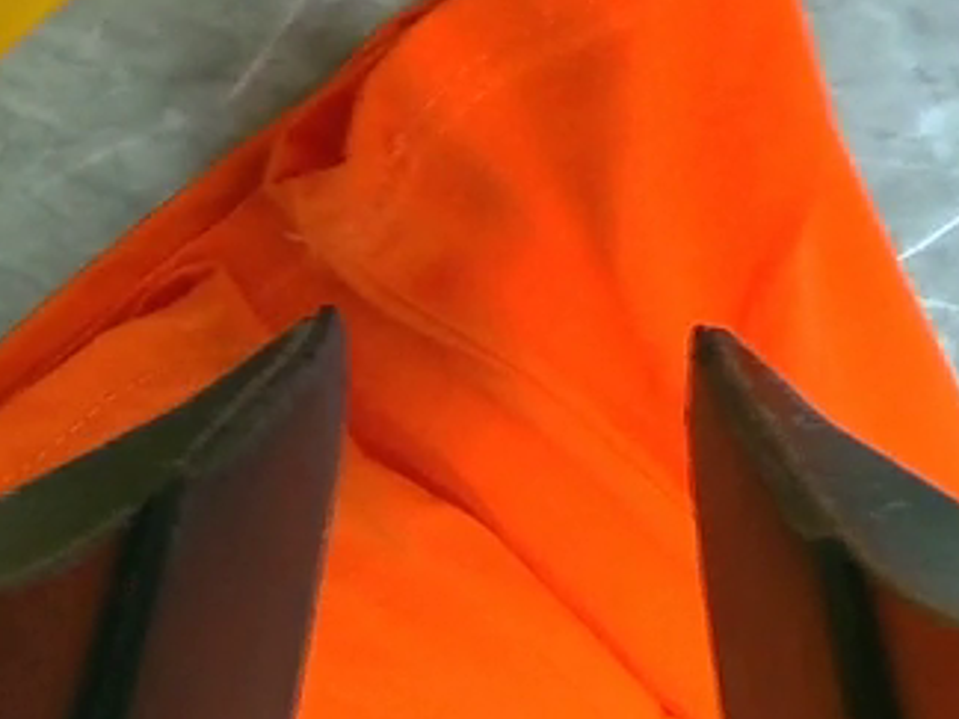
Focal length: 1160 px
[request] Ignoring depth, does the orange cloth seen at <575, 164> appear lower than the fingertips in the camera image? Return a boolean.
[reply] false
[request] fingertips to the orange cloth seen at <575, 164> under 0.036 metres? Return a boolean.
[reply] false
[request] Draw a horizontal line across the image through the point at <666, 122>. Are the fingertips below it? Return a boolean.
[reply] true
